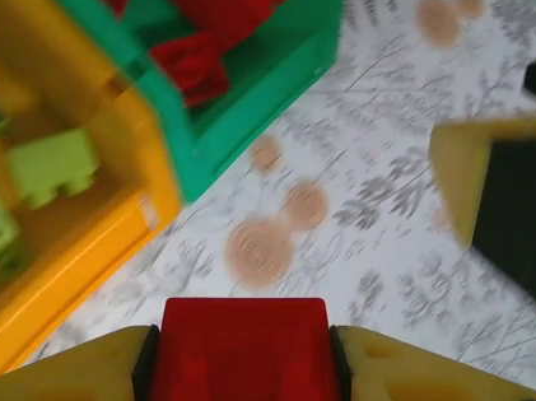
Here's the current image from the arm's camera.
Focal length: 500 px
The lime green brick at column 51, row 166 is roughly 3.3 cm across.
Of the small red plastic brick at column 190, row 60 and the lime green brick at column 51, row 166, the camera is farther from the small red plastic brick.
The straight-line distance between the lime green brick at column 51, row 166 and the small red plastic brick at column 190, row 60 is 8.6 cm.
